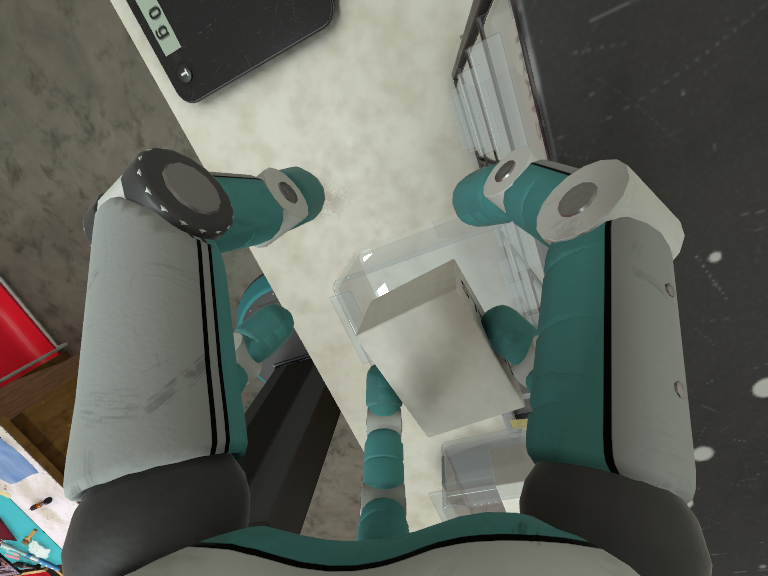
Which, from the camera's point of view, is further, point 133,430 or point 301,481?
point 301,481

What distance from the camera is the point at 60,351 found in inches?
71.46

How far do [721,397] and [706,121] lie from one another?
14.1cm

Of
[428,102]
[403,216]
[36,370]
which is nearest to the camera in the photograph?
[428,102]

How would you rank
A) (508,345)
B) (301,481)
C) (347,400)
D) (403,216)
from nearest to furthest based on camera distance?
(508,345)
(403,216)
(347,400)
(301,481)

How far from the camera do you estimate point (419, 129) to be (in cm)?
42.1

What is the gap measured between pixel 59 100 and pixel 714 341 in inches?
76.95

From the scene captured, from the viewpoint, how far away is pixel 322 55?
15.87 inches

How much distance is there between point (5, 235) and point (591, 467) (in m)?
2.37

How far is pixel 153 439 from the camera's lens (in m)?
0.04

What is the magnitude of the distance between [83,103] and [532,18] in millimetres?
1780

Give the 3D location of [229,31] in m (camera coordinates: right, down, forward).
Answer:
(-0.176, -0.292, 0.390)

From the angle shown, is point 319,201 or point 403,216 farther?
point 403,216

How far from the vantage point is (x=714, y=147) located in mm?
138

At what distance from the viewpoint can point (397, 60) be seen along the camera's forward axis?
395 millimetres

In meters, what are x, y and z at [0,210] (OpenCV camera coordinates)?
(-1.718, -0.347, 1.532)

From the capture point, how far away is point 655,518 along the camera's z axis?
0.114 feet

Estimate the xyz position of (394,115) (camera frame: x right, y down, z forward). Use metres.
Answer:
(0.013, -0.211, 0.418)

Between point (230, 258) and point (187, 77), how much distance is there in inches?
45.55

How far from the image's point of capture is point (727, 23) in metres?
0.12

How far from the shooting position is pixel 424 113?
0.41 metres

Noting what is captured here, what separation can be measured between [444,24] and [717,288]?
373 mm

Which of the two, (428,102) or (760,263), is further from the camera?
(428,102)
